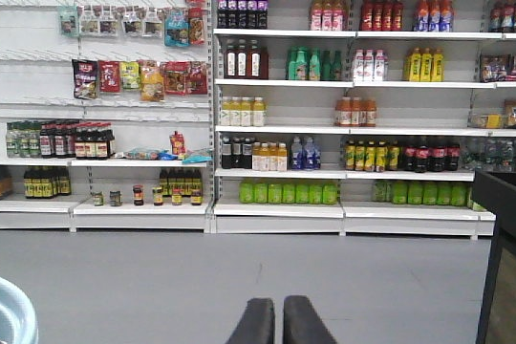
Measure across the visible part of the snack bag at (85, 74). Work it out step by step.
Real span ≈ 25.6 cm
Opposite edges: (85, 60), (85, 98)
Span in pixels = 98 − 60 = 38 px
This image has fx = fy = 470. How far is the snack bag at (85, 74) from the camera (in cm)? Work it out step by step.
Depth = focal length × real span ÷ span in pixels = 470 × 25.6 ÷ 38 = 316.6 cm
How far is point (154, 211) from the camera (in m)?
3.19
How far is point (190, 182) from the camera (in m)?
3.35
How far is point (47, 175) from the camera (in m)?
3.36
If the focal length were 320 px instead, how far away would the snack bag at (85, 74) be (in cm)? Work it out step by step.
Depth = focal length × real span ÷ span in pixels = 320 × 25.6 ÷ 38 = 215.6 cm
